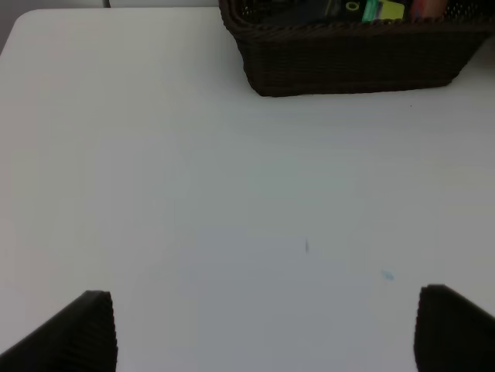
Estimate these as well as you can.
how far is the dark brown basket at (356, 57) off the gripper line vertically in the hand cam 0.9 centimeters up
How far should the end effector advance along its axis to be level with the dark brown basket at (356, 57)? 39.8 centimeters
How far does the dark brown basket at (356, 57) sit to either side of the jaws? 10.7 centimeters to the right
